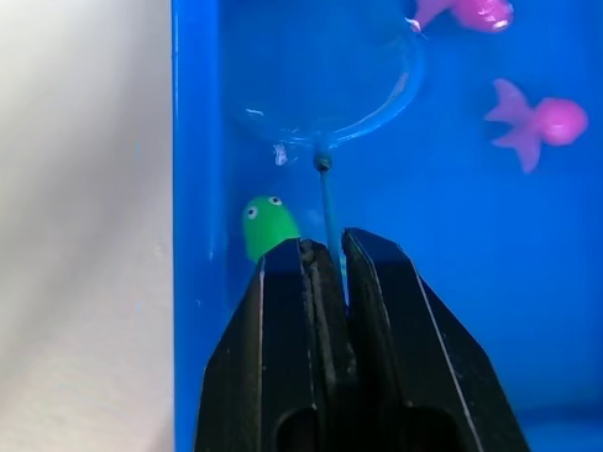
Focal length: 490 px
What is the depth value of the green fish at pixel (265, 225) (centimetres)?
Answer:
13.7 centimetres.
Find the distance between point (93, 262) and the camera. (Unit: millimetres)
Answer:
Looks like 171 millimetres.
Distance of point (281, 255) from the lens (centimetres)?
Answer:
Looks like 7.9 centimetres.
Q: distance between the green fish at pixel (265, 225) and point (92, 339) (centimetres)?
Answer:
Close to 8.1 centimetres.
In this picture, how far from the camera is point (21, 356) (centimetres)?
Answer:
I'd estimate 16.5 centimetres.
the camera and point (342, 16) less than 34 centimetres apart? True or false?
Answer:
true
